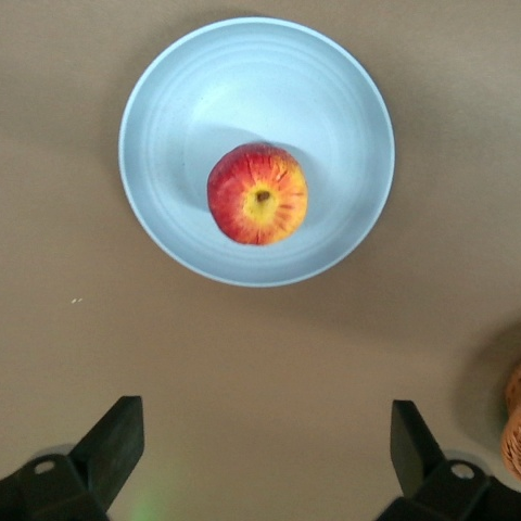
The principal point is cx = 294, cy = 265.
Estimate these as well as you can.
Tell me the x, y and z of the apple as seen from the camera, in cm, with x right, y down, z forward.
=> -2.5, -5.2, 27.4
